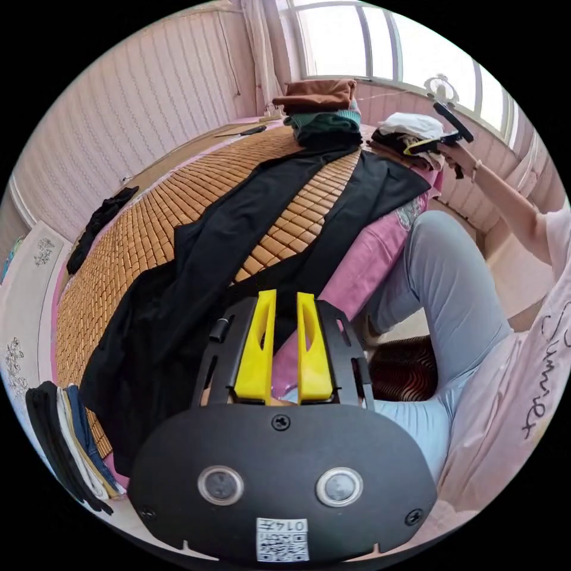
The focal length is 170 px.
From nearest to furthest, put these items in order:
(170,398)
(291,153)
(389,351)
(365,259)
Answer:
(170,398)
(365,259)
(291,153)
(389,351)

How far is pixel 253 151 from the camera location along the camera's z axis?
0.667 meters

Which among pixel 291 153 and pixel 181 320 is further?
pixel 291 153

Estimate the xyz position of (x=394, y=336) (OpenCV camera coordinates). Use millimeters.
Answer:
(615, 261, 821)

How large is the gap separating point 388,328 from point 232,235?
746 mm

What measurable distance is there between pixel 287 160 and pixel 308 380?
70.9 cm

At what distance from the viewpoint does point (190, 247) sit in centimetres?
36.6

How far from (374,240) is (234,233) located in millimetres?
320

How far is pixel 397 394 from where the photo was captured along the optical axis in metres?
0.443

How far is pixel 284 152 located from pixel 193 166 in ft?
1.851

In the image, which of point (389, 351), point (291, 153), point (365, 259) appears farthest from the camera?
point (389, 351)

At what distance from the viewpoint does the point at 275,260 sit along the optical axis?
32.4 centimetres

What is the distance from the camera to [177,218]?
0.471 metres

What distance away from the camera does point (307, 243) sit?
0.334 m

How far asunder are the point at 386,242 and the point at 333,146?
1.889ft

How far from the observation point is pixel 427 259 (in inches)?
14.27

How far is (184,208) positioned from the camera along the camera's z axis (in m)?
0.495

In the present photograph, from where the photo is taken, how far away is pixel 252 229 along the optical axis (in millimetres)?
370

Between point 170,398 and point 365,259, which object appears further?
point 365,259

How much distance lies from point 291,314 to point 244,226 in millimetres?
245

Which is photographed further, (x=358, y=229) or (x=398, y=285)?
(x=398, y=285)

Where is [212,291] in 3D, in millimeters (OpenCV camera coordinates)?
(-142, 1, 300)

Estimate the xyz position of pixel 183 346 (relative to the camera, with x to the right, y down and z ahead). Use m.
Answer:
(-0.187, 0.100, 0.259)
